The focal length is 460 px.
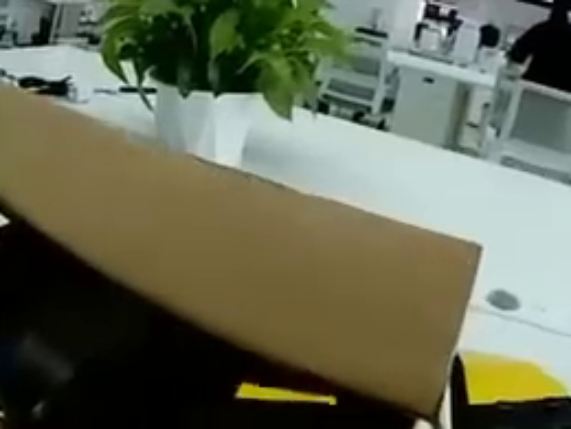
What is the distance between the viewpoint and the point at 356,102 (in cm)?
324.7

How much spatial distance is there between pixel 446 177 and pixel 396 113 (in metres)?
2.45

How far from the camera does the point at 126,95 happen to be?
1.02 metres

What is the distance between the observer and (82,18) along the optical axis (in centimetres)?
481.1

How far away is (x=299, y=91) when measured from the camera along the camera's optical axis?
2.208 feet

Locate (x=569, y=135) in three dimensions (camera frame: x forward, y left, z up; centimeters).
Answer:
(178.8, -127.9, 34.0)

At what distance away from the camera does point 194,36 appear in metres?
0.56

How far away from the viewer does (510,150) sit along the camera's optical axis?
76.61 inches

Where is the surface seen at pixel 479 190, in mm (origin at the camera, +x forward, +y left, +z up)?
(780, -348, 40)

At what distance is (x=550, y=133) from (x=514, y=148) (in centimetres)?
18.4

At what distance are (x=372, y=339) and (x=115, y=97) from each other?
1.03m

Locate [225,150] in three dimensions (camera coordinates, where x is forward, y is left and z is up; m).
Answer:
(0.671, 0.090, 0.090)

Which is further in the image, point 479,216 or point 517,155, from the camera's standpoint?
point 517,155

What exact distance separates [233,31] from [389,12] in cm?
504.7

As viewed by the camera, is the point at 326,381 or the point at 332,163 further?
the point at 332,163

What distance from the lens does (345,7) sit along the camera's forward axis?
511.5cm

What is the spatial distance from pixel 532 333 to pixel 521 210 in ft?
1.21

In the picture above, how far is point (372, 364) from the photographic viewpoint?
89mm

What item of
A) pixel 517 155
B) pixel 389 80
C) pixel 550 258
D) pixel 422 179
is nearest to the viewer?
pixel 550 258

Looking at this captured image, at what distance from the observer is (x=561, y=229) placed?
65.1cm

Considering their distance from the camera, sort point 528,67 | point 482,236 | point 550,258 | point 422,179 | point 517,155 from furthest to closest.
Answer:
1. point 528,67
2. point 517,155
3. point 422,179
4. point 482,236
5. point 550,258

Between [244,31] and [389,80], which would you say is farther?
[389,80]

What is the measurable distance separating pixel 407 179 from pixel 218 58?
39.7 centimetres
